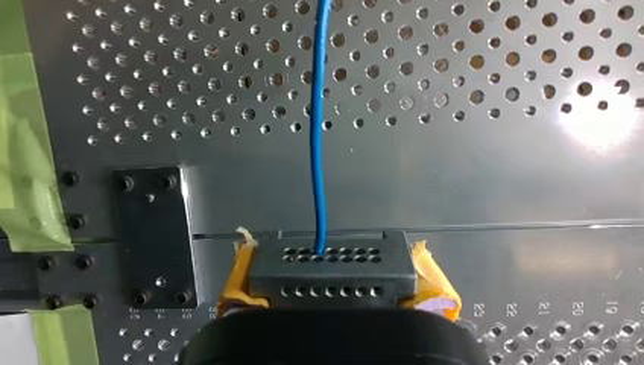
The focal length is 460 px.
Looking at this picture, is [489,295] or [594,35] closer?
[594,35]

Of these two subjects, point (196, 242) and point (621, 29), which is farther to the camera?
point (196, 242)

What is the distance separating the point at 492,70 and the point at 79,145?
0.888ft

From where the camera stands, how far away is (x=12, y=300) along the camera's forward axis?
13.56 inches

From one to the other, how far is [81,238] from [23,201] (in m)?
0.047

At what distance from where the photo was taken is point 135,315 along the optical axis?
1.087ft

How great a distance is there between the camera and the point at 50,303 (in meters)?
0.334

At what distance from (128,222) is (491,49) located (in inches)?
10.15

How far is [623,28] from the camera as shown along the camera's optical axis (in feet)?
0.837

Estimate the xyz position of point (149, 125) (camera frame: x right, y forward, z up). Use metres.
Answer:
(-0.115, 0.302, 0.046)

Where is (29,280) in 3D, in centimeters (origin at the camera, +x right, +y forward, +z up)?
(-21.8, 33.9, -6.3)

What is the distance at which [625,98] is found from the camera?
262mm

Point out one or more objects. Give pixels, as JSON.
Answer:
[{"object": "black perforated block", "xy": [334, 274]}]

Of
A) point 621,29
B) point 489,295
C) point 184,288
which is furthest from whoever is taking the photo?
point 184,288

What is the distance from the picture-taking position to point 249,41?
28.3cm

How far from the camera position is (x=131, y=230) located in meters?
0.315

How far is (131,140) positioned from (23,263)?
131 mm

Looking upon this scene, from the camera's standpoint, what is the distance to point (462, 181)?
28.3 cm
